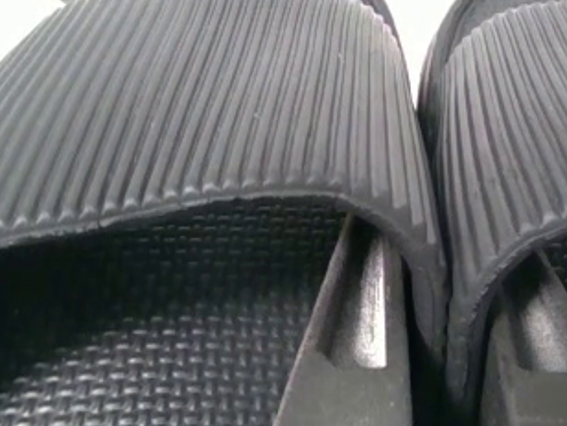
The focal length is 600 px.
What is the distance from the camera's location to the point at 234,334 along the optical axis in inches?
3.92

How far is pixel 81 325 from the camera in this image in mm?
104

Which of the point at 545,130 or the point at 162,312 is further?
the point at 162,312

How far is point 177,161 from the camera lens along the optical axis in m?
0.07

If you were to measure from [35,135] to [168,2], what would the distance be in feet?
0.11

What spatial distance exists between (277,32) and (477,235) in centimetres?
4.4

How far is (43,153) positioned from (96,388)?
4.1cm

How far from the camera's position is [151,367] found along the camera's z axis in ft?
0.33

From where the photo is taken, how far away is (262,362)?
3.77 inches

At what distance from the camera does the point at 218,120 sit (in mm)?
76

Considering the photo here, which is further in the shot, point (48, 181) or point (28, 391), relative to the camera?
point (28, 391)

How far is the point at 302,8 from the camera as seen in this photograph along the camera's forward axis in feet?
0.31

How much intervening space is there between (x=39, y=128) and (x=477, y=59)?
64mm

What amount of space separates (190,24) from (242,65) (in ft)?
0.05

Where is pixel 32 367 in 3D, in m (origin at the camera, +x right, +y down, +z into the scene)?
(-0.038, 0.024, 0.101)

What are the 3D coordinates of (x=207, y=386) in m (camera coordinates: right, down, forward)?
(-0.011, 0.027, 0.096)

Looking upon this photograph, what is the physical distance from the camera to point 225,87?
8.1 cm

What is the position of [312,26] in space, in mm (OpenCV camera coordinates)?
(4, -28, 92)

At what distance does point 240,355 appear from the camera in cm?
9.7

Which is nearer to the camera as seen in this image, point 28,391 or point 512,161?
point 512,161
